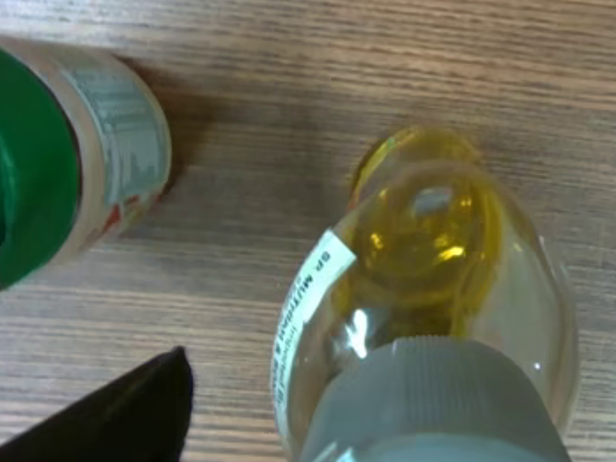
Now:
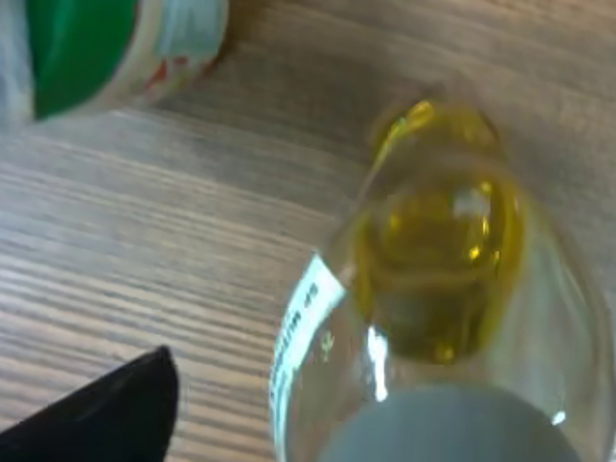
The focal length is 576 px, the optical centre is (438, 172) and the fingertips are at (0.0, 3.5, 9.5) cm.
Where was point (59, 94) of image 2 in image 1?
[18, 267]
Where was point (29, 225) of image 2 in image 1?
[18, 368]
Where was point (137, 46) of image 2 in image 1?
[86, 204]
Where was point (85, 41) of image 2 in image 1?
[35, 217]
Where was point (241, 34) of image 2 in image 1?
[187, 158]
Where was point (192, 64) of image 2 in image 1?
[143, 198]
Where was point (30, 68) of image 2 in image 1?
out of view
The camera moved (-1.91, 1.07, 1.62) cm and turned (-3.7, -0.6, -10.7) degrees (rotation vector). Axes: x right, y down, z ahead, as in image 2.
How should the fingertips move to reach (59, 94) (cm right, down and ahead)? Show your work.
Match in image 1: (18, 267)
Lens distortion: small
Corrected for the turn = (18, 267) rotated by (3.7, 0.6, 10.7) degrees = (22, 151)
Disparity in y = 151 - 94 = 57 px
Pixels from centre = 151 - 172 = -21 px
Depth = (focal length * move down - pixels from centre * move ahead) / disparity = (576 * 1.07 - (-21) * 1.62) / 57 = (616.32 - (-34.02)) / 57 = 650.34 / 57 = 11.4 cm
Right of the camera = (x - centre x) * depth / focal length = (59 - 438) * 11.4 / 576 = -7.5 cm
Down from the camera = (y - centre y) * depth / focal length = (94 - 172) * 11.4 / 576 = -1.5 cm
Offset = (right, down, depth) - fingertips = (-7.5, -1.5, 11.4) - (0.0, 3.5, 9.5) = (-7.5, -5.0, 1.9) cm
Would closing now pinch that exact spot? no
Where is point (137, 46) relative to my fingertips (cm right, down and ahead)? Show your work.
Match in image 1: (86, 204)
Lens distortion: small
Corrected for the turn = (86, 204) rotated by (3.7, 0.6, 10.7) degrees = (97, 102)
Disparity in y = 102 - 46 = 56 px
Pixels from centre = 102 - 172 = -70 px
Depth = (focal length * move down - pixels from centre * move ahead) / disparity = (576 * 1.07 - (-70) * 1.62) / 56 = (616.32 - (-113.4)) / 56 = 729.72 / 56 = 13.0 cm
Right of the camera = (x - centre x) * depth / focal length = (137 - 438) * 13.0 / 576 = -6.8 cm
Down from the camera = (y - centre y) * depth / focal length = (46 - 172) * 13.0 / 576 = -2.8 cm
Offset = (right, down, depth) - fingertips = (-6.8, -2.8, 13.0) - (0.0, 3.5, 9.5) = (-6.8, -6.3, 3.5) cm
Would closing now pinch that exact spot? no
